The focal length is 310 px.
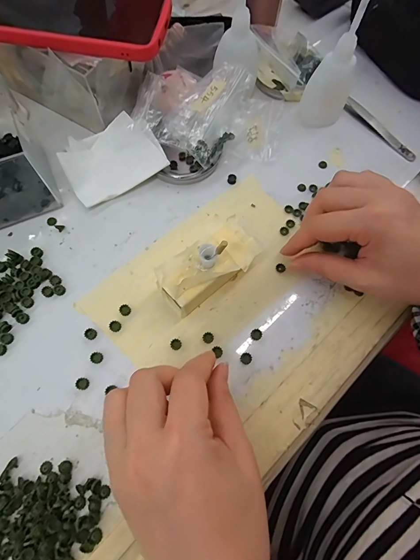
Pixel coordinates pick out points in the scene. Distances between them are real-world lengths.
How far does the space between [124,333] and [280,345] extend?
12.7cm

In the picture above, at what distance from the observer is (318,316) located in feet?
0.853

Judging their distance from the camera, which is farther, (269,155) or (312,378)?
(269,155)

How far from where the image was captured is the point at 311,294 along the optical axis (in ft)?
0.875

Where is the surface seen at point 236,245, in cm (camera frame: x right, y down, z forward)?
(2.1, -2.7, 24.4)

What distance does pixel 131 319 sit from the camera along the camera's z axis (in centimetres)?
25.6

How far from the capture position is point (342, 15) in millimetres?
389

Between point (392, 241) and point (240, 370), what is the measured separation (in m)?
0.141

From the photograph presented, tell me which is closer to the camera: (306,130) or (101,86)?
(101,86)

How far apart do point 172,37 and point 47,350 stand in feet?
1.146

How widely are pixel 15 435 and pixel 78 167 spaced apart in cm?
22.9

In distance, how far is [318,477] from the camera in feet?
0.960

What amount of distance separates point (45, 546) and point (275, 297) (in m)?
0.233

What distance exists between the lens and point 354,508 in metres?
0.249

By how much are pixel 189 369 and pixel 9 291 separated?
0.177m

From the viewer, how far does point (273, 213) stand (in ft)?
0.964

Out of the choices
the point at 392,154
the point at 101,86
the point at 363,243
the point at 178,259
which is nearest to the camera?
the point at 363,243

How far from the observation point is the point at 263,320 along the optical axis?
259 mm

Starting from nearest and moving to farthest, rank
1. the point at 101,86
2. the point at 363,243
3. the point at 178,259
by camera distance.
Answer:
the point at 363,243 < the point at 178,259 < the point at 101,86

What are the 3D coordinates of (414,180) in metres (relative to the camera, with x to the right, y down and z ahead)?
(0.203, -0.098, 0.307)

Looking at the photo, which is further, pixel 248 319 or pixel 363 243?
pixel 248 319

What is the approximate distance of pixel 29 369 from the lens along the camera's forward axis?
241mm

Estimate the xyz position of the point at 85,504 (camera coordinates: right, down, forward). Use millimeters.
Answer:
(-85, 153, 211)
